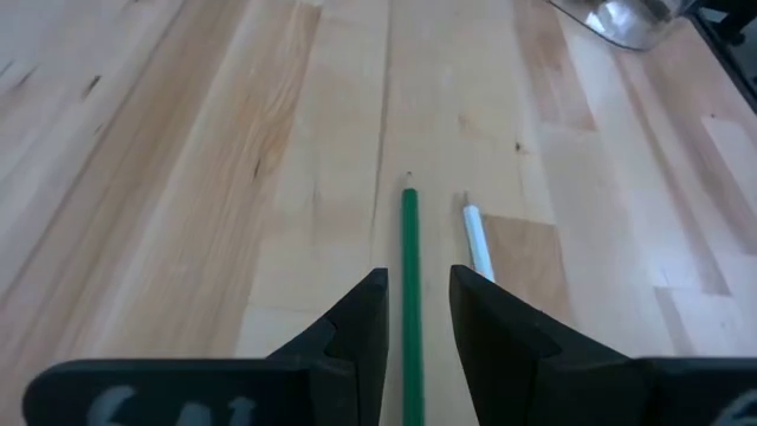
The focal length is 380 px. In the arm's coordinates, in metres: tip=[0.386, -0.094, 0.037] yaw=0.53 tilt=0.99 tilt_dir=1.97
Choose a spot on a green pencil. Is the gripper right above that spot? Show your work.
Green pencil: at (409, 284)
Spot straight below the gripper: (387, 331)
Offset right in the image ≈ 0.008 m
Offset up in the image ≈ 0.018 m
Image right, in the arm's axes = (cos(yaw), sin(yaw)) = (cos(0.53), sin(0.53)) = (0.863, 0.506)
Image up, in the arm's axes = (-sin(yaw), cos(yaw)) = (-0.506, 0.863)
Move = offset right * image right + offset up * image up = 0.008 * (0.863, 0.506) + 0.018 * (-0.506, 0.863) = (-0.002, 0.020) m
New position = tip + move = (0.386, -0.094) + (-0.002, 0.020) = (0.384, -0.074) m
Distance to move = sqrt((-0.002)^2 + 0.020^2) = 0.02010 m
Lined up (within 0.02 m)? 0.02010 >= 0.02, so no
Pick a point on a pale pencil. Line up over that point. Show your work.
Pale pencil: at (476, 241)
Spot straight below the gripper: (387, 331)
Offset right in the image ≈ 0.039 m
Offset up in the image ≈ 0.040 m
Image right, in the arm's axes = (cos(yaw), sin(yaw)) = (cos(0.53), sin(0.53)) = (0.863, 0.506)
Image up, in the arm's axes = (-sin(yaw), cos(yaw)) = (-0.506, 0.863)
Move = offset right * image right + offset up * image up = 0.039 * (0.863, 0.506) + 0.040 * (-0.506, 0.863) = (0.013, 0.054) m
New position = tip + move = (0.386, -0.094) + (0.013, 0.054) = (0.399, -0.040) m
Distance to move = sqrt(0.013^2 + 0.054^2) = 0.056 m
Already lined up (within 0.02 m)? 0.056 >= 0.02, so no
